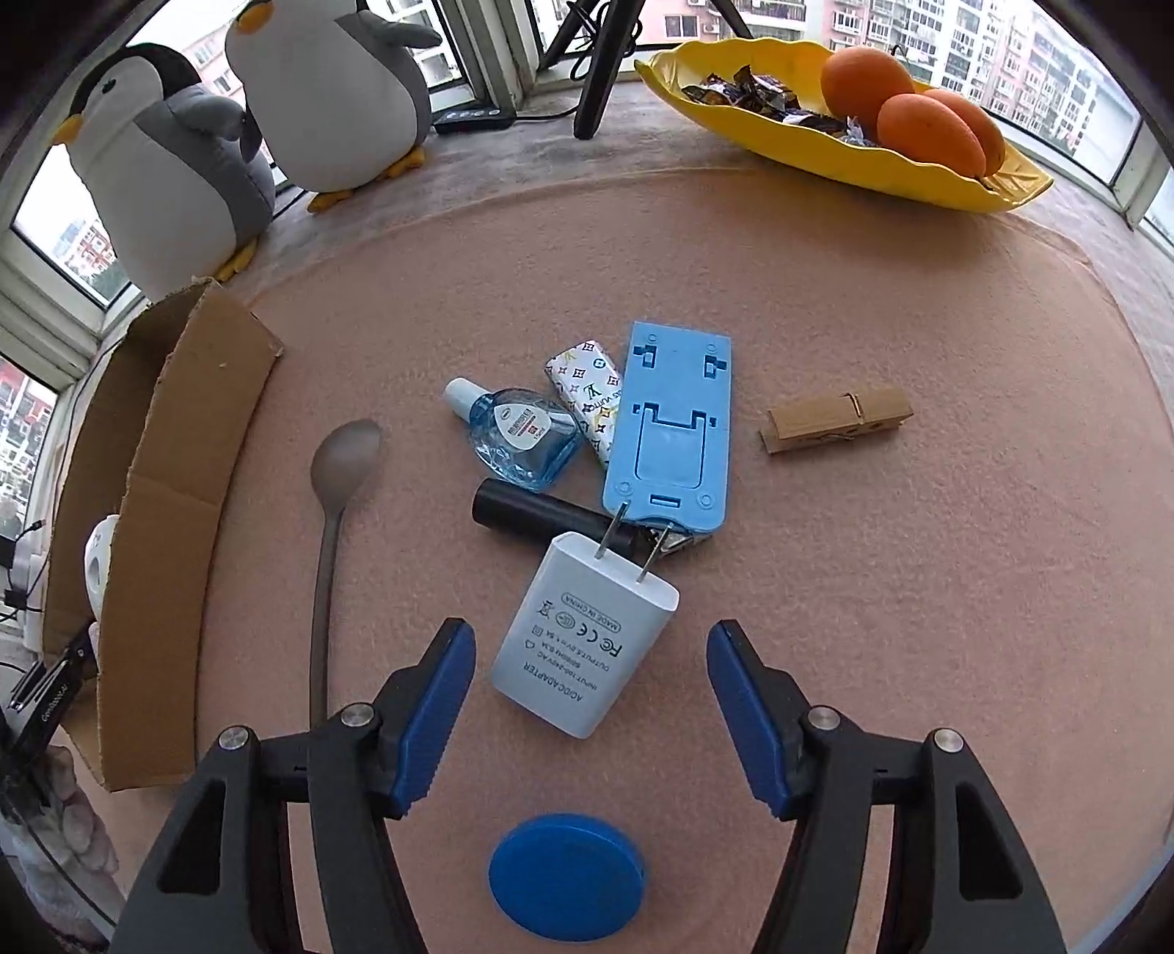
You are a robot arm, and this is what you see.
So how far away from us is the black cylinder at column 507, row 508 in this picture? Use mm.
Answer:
140
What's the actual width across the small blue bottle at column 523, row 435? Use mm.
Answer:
29
